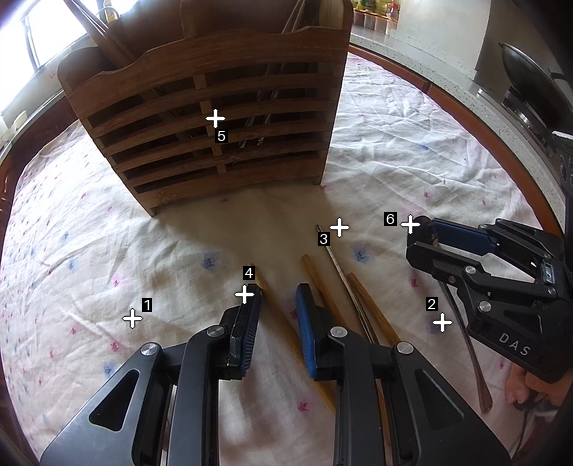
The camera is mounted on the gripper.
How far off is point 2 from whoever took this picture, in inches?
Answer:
Around 4.4 inches
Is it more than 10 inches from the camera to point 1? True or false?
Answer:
False
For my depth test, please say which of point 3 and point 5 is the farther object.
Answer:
Point 3
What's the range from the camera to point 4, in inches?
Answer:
Around 4.9 inches
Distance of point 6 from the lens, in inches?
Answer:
Around 5.3 inches
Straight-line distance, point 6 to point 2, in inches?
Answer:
Around 2.9 inches
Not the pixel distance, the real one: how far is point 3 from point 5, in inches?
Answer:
Around 4.1 inches
